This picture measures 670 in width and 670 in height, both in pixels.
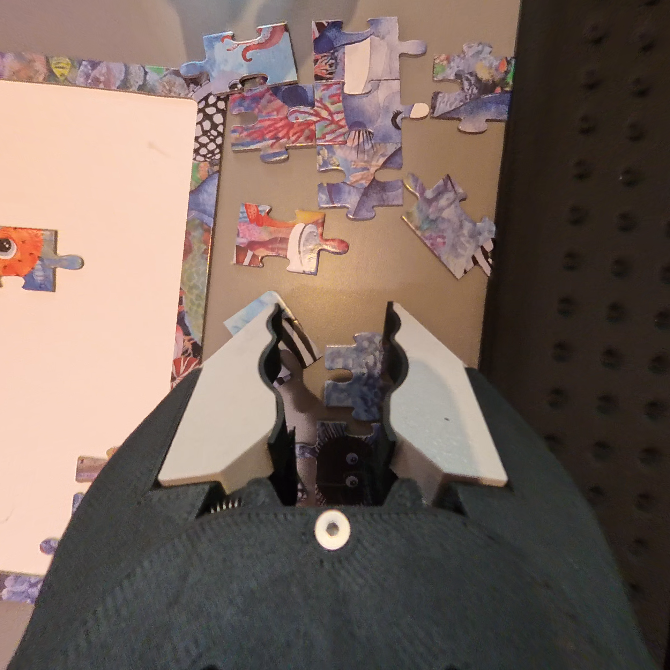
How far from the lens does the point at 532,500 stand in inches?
2.24

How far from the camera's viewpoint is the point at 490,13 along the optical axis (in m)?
0.15

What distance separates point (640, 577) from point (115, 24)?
15.34 inches

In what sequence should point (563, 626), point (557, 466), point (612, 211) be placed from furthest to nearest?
1. point (612, 211)
2. point (557, 466)
3. point (563, 626)

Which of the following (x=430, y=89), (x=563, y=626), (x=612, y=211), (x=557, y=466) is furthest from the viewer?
(x=430, y=89)

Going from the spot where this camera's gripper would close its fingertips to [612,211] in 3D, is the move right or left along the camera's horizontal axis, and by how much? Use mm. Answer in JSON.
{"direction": "right", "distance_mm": 131}

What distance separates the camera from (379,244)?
6.09 inches

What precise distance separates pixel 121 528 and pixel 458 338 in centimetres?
15.1

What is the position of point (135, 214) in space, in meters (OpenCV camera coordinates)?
(-0.111, -0.067, 0.156)

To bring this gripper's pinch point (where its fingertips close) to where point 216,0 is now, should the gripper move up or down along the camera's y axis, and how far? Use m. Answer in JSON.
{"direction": "up", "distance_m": 0.170}

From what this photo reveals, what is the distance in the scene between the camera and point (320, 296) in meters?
0.15

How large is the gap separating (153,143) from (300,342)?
13.8cm

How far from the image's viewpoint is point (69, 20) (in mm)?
156

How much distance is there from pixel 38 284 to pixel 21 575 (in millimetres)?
162

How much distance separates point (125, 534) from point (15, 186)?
0.693ft

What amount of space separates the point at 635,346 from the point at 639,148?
0.307ft

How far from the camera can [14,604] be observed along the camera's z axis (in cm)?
15.6

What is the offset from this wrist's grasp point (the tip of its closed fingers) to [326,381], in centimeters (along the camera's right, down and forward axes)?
(-0.5, 4.1, 0.3)

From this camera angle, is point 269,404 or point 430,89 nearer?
point 269,404

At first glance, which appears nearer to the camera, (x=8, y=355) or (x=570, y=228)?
(x=570, y=228)

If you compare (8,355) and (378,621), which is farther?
(8,355)

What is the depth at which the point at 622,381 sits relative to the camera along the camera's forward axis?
0.13 m

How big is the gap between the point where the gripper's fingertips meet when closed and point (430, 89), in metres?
0.13

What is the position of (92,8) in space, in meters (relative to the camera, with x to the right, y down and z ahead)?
(-0.135, -0.181, 0.156)

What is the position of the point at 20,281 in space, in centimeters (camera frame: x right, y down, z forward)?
(-17.6, -3.0, 15.7)

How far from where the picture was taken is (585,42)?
0.441 ft

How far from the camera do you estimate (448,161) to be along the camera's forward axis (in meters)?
0.15
